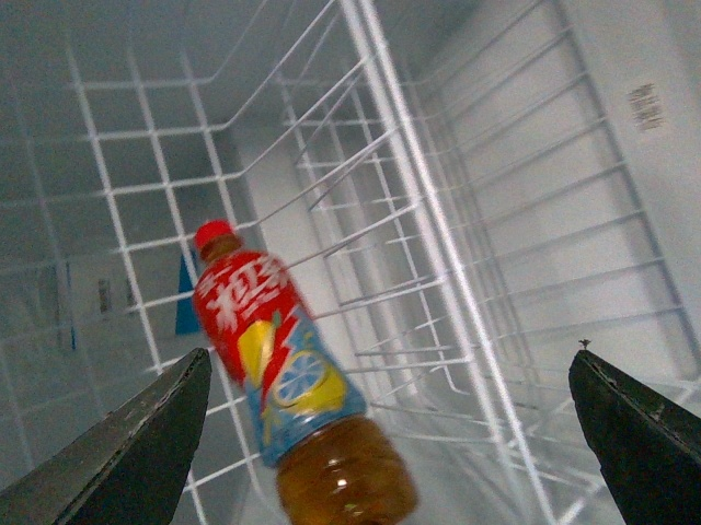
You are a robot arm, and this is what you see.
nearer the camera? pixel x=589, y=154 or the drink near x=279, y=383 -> the drink near x=279, y=383
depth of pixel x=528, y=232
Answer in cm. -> approx. 45.1 centimeters
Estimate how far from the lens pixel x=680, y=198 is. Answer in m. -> approx. 0.332 meters
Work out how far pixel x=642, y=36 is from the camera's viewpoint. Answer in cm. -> approx. 33.1 centimeters
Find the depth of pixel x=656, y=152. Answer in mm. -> approx. 339 millimeters
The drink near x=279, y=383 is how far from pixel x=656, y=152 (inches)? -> approx. 13.1 inches
